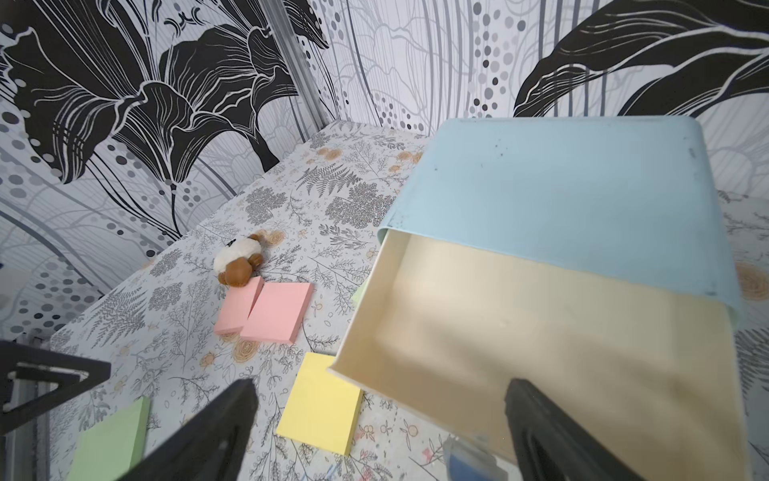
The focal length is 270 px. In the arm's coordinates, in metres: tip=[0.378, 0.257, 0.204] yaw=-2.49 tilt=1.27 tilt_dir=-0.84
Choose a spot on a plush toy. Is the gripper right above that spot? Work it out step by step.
Plush toy: pixel (238, 259)
Where the gripper would land: (436, 476)
Offset right in the picture ~ -0.265 m
Offset up in the picture ~ 0.243 m
Picture right, in the arm's axes = (cos(yaw), sin(yaw)) = (cos(-2.49), sin(-2.49)) = (-0.795, -0.606)
Picture up, in the arm's axes = (-sin(yaw), cos(yaw)) = (0.606, -0.795)
Move = offset right * picture right + offset up * picture up = -0.265 * (-0.795, -0.606) + 0.243 * (0.606, -0.795) = (0.358, -0.033) m
New position = tip + move = (0.378, 0.257) + (0.358, -0.033) = (0.736, 0.224) m
Length of the move = sqrt(0.358**2 + (-0.033)**2) = 0.360 m
Lined up (within 0.02 m)? 0.360 >= 0.02, so no
